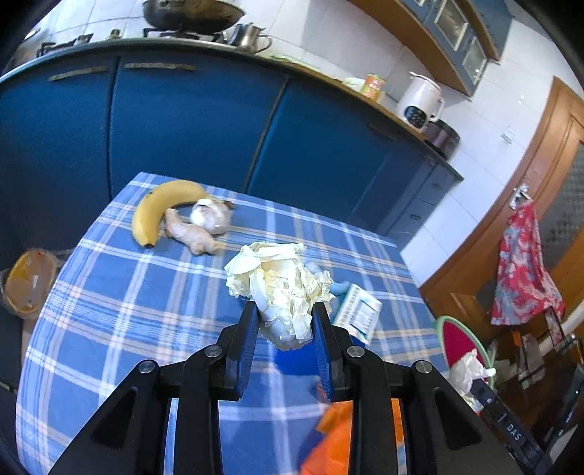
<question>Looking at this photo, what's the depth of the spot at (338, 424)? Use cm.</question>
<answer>15.8 centimetres, roughly.</answer>
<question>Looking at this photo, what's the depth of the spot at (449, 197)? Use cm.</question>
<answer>113.7 centimetres, roughly.</answer>
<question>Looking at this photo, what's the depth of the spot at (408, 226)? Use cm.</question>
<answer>123.9 centimetres, roughly.</answer>
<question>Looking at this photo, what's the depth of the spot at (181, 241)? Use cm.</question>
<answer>25.5 centimetres, roughly.</answer>
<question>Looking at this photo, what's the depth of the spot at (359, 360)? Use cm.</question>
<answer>6.8 centimetres, roughly.</answer>
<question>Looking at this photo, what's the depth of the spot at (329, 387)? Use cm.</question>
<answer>6.3 centimetres, roughly.</answer>
